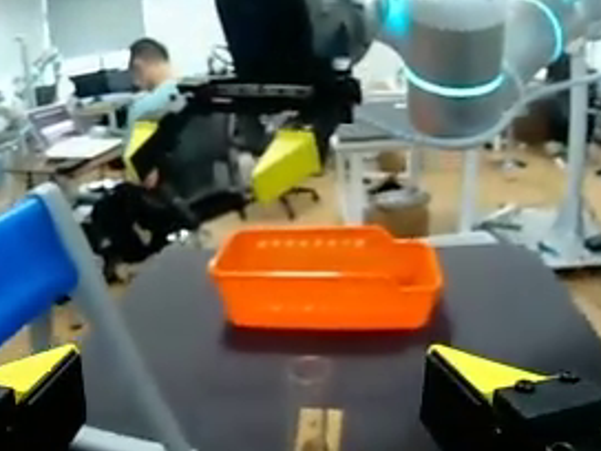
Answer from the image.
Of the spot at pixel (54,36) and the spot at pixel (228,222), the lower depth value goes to the spot at pixel (228,222).
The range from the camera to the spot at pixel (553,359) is 0.50 m.
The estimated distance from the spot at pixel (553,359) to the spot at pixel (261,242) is 0.45 m.
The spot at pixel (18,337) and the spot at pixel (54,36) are 4.88 m apart.
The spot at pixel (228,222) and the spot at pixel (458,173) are 2.09 m apart.
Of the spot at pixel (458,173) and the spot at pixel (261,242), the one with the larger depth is the spot at pixel (458,173).
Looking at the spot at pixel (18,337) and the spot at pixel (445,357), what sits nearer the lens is the spot at pixel (445,357).
